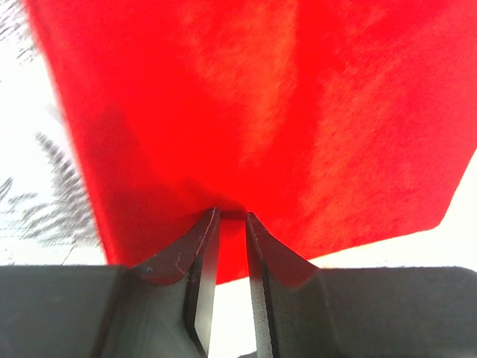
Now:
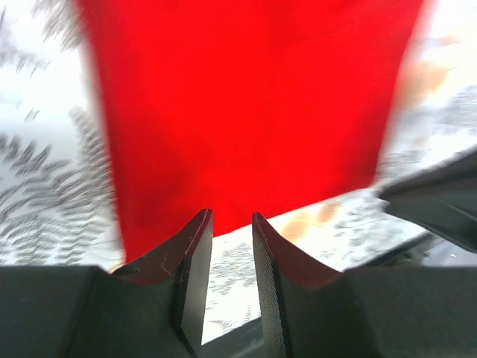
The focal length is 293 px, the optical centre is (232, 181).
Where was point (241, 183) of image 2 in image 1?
hidden
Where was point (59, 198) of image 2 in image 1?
[32, 230]
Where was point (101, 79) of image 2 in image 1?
[71, 100]
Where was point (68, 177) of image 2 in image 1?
[40, 208]
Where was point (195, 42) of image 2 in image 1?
[196, 52]
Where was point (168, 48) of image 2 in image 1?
[157, 61]
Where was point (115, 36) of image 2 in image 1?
[85, 48]
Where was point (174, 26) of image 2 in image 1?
[165, 32]
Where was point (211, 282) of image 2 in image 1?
[217, 311]
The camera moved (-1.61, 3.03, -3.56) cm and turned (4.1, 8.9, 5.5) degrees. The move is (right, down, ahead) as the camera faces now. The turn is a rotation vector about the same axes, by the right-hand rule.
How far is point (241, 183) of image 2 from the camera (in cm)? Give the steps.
In image 1: hidden, so can't triangulate
Estimated depth ≈ 19.4 cm
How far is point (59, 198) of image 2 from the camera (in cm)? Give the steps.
In image 1: (32, 230)
Lens distortion: small
With the camera's turn undone = (32, 230) rotated by (-4.1, -8.9, -5.5) degrees = (-40, 284)
Disparity in x = -40 − 59 = -99 px
Pixels from centre = -40 − 232 = -272 px
Depth = (focal length × move right − pixels from centre × move ahead) / disparity = (293 × (-1.61) − (-272) × (-3.56)) / (-99) = (-471.73 − 968.32) / (-99) = -1440.05 / (-99) = 14.5 cm
